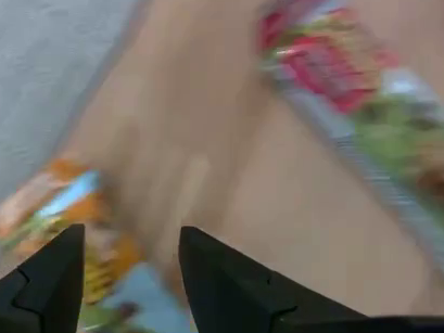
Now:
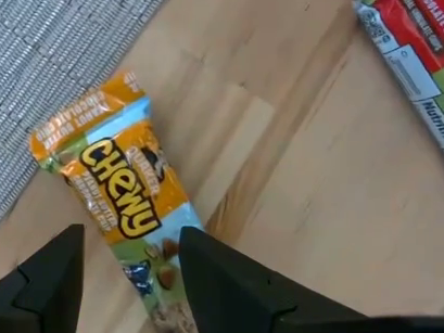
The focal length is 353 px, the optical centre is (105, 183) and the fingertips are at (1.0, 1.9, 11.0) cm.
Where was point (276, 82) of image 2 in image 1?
[209, 141]
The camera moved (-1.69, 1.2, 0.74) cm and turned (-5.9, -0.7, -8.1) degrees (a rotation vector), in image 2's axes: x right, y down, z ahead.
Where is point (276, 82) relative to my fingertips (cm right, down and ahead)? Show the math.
Same point in image 1: (209, 141)
Lens distortion: small
With the camera's turn undone = (209, 141) rotated by (5.9, 0.7, 8.1) degrees = (223, 119)
Disparity in x = 223 - 276 = -53 px
Pixels from centre = 223 - 105 = 118 px
Depth = (focal length * move right - pixels from centre * move ahead) / disparity = (353 * (-1.69) - 118 * 0.74) / (-53) = (-596.57 - 87.32) / (-53) = -683.89 / (-53) = 12.9 cm
Right of the camera = (x - centre x) * depth / focal length = (276 - 105) * 12.9 / 353 = 6.2 cm
Down from the camera = (y - centre y) * depth / focal length = (82 - 183) * 12.9 / 353 = -3.7 cm
From the fingertips = (right, down, depth) - fingertips = (6.2, -3.7, 12.9) - (1.0, 1.9, 11.0) = (5.2, -5.6, 1.9) cm
Would the fingertips close on that exact spot? no
